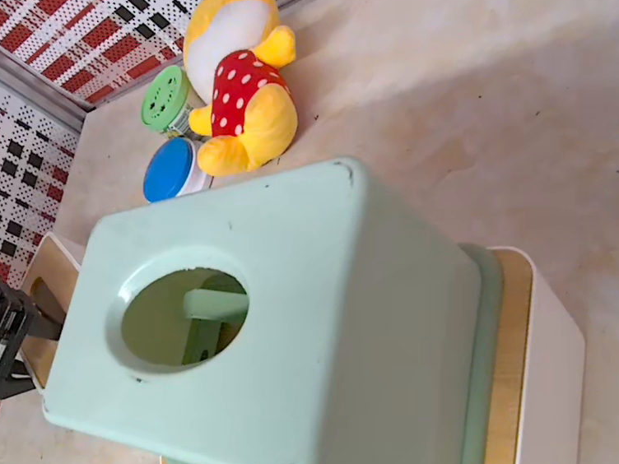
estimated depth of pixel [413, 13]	50cm
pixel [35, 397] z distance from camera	63cm
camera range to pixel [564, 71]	40cm
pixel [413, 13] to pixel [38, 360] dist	46cm
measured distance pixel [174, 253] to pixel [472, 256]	13cm
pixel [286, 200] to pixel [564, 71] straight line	27cm
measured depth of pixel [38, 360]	54cm
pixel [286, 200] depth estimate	21cm
